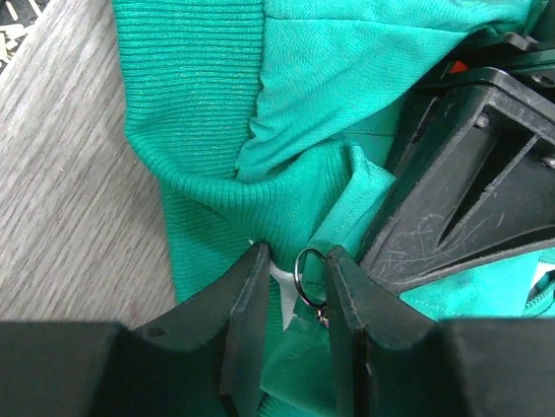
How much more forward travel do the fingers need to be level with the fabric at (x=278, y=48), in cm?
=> About 3.4 centimeters, forward only.
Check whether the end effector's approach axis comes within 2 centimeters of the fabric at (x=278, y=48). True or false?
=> False.
